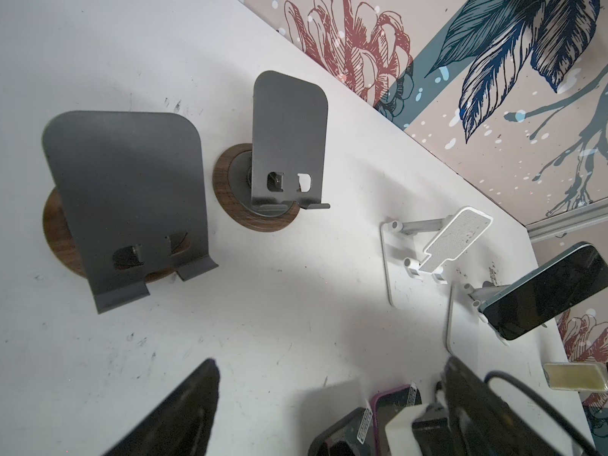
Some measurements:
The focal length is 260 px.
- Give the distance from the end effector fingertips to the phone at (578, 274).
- 372 millimetres
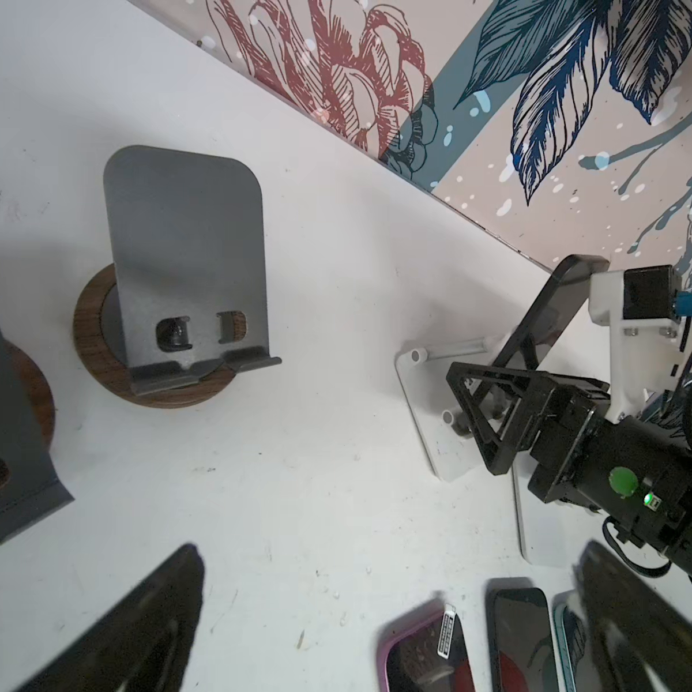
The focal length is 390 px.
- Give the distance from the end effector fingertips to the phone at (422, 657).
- 217 millimetres
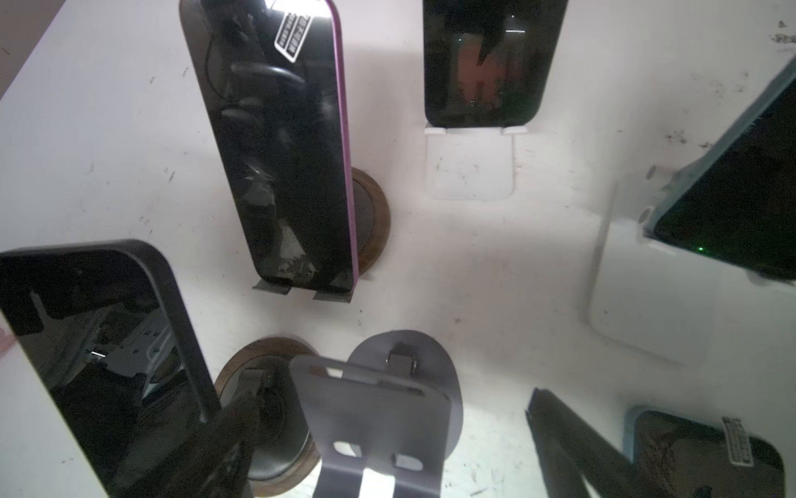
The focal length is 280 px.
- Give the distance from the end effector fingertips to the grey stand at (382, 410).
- 12 millimetres
